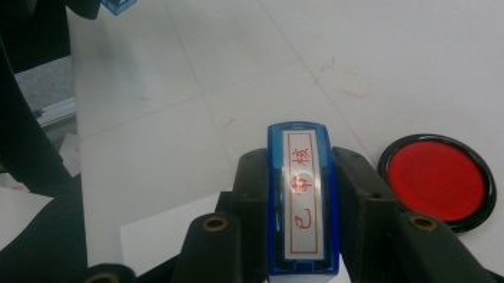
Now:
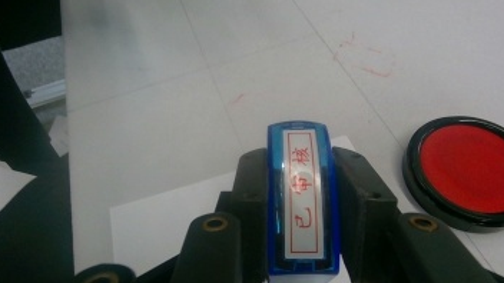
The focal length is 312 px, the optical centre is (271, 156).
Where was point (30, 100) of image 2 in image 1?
[41, 119]
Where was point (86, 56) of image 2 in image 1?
[94, 88]
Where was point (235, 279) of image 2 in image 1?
on the gripper
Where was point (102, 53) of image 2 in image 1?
[108, 85]
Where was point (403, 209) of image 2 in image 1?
hidden
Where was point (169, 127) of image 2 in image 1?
[169, 151]
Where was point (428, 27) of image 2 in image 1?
[401, 50]
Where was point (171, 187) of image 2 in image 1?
[171, 206]
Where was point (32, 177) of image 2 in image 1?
[49, 199]
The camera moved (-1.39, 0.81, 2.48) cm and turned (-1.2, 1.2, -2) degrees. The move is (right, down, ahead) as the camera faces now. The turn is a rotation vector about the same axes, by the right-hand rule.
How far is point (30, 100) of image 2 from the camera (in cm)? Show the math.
Same point in image 1: (41, 119)
Lens distortion: small
With the camera's turn undone = (41, 119) rotated by (1.2, -1.2, 2) degrees = (32, 103)
Parallax in y = 103 - 100 = 3 px, too small to triangulate
Depth by eye ≈ 116.5 cm
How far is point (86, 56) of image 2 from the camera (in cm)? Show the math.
Same point in image 1: (94, 88)
Lens distortion: small
With the camera's turn undone = (94, 88) rotated by (1.2, -1.2, 2) degrees = (87, 74)
Parallax in y = 74 - 56 = 18 px
Pixels from centre = 74 - 156 = -82 px
Depth = (focal length * move down - pixels from centre * move ahead) / parallax = (312 * 0.81 - (-82) * 2.48) / 18 = (252.72 - (-203.36)) / 18 = 456.08 / 18 = 25.3 cm
